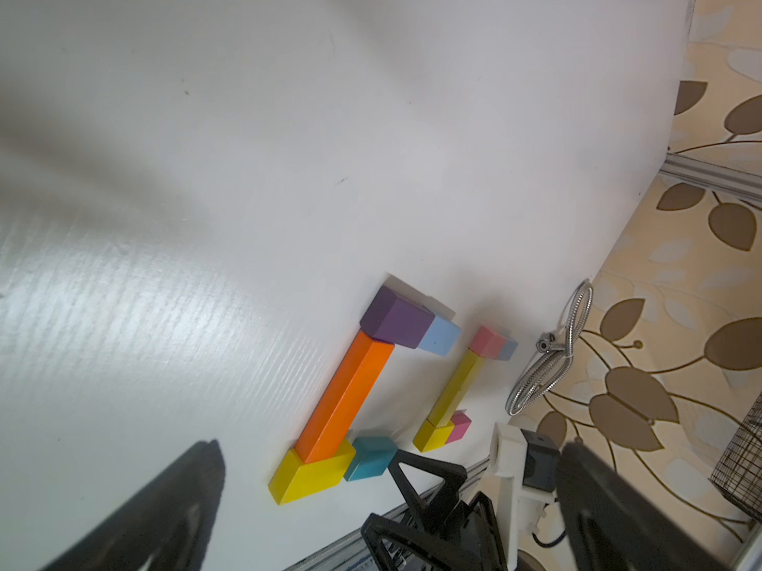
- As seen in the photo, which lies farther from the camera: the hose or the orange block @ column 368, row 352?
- The hose.
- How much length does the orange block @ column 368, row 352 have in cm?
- 9.0 cm.
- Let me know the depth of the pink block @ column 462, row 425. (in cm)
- 44.9 cm.
